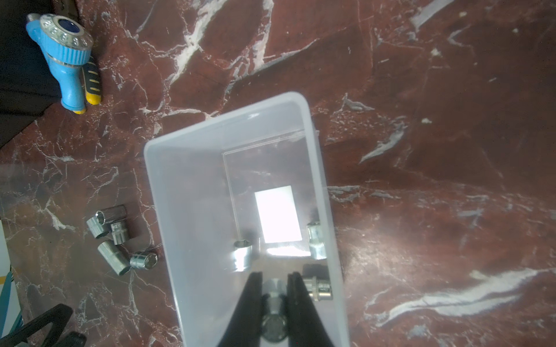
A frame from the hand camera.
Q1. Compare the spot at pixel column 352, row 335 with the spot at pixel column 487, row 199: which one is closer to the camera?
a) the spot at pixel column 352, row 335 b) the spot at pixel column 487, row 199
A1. b) the spot at pixel column 487, row 199

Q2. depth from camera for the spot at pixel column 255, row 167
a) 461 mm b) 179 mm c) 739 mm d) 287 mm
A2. b) 179 mm

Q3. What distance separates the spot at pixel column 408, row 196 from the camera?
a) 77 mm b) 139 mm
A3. b) 139 mm

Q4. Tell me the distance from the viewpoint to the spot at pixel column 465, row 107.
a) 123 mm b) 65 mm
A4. a) 123 mm

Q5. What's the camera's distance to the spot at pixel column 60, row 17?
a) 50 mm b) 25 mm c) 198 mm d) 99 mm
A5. c) 198 mm

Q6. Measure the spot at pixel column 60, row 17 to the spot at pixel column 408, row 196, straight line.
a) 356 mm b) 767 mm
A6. a) 356 mm

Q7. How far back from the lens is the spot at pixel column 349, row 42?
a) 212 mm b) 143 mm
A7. b) 143 mm

